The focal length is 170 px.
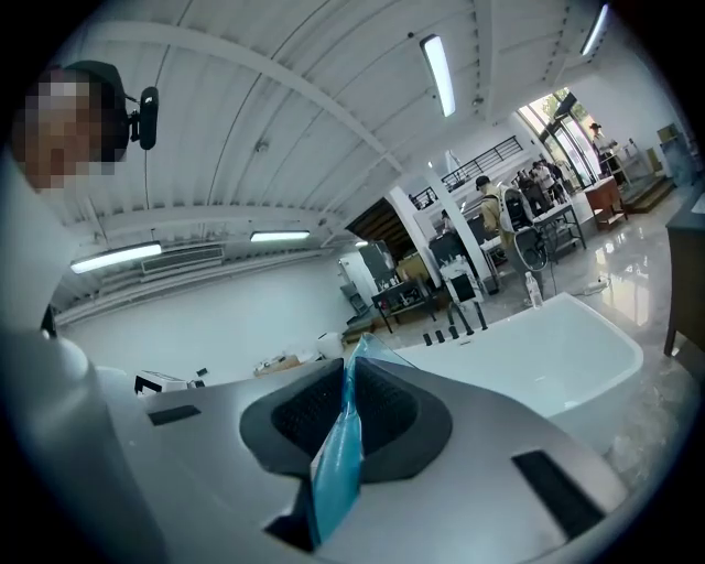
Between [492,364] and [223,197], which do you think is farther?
[223,197]

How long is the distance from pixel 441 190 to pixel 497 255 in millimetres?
1557

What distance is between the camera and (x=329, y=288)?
15.269 feet

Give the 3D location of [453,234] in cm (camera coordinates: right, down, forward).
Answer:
(190.7, -83.2, 280.7)

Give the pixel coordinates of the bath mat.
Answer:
(336, 453)

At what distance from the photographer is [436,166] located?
22.029ft

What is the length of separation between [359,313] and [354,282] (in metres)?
1.026

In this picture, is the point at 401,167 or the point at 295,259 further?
the point at 295,259

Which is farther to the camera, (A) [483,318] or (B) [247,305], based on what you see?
(B) [247,305]

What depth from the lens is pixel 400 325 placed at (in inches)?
128.41

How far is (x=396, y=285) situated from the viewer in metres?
3.039

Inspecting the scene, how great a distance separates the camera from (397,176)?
2.794 metres

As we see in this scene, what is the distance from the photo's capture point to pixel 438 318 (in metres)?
2.642

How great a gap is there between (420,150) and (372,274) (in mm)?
2738

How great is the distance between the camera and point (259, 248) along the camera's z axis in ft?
10.625

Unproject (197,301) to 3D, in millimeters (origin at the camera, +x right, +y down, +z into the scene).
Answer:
(-2756, 415, 2317)

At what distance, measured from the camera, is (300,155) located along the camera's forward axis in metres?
1.669

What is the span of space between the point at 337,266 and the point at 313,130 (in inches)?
158.23
